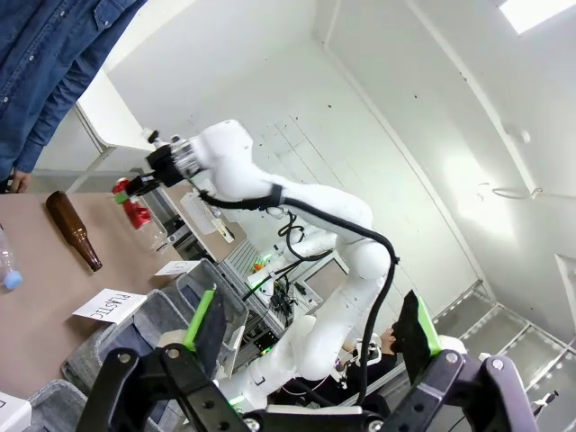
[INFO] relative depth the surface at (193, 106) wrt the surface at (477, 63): 1.32m
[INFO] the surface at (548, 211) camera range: 1.76m
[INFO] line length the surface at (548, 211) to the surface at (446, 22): 1.44m
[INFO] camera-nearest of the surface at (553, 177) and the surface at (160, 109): The surface at (553, 177)
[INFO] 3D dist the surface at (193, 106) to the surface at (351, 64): 1.61m
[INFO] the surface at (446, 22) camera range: 1.58m
